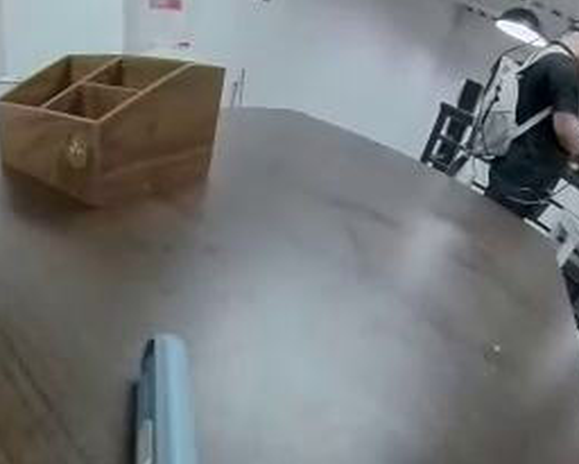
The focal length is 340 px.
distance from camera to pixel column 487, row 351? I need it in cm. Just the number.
24.8

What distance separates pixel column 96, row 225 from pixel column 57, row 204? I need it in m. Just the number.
0.052

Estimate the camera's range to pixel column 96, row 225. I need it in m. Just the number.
0.235

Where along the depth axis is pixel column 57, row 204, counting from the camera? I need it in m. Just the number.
0.249

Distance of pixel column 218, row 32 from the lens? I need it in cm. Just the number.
228.8

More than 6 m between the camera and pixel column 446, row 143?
nope

